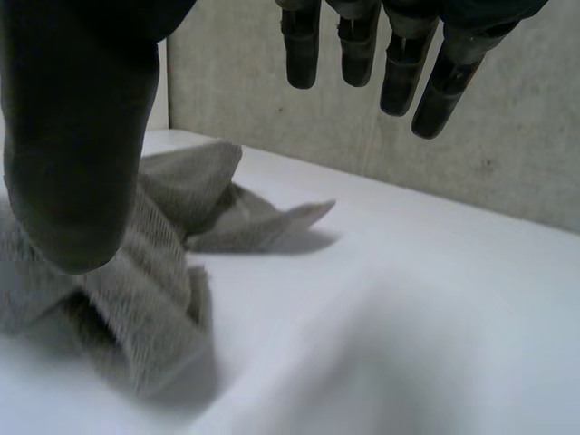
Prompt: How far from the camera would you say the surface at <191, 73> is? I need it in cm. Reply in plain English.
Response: 90.0 centimeters or so.

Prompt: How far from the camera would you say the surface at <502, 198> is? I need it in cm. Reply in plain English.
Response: 58.4 centimeters or so.

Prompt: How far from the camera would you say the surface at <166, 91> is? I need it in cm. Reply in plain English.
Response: 94.4 centimeters or so.

